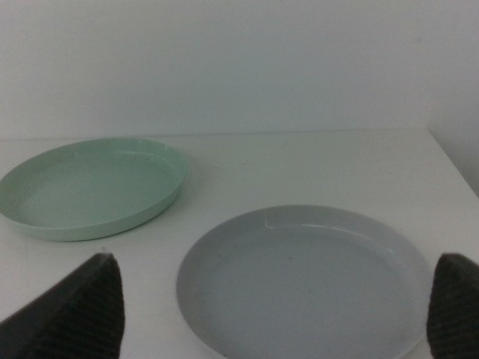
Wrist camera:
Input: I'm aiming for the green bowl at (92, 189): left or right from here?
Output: left
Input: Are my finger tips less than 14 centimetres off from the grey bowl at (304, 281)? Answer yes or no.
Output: no
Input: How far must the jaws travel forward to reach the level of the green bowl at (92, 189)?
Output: 39.1 centimetres
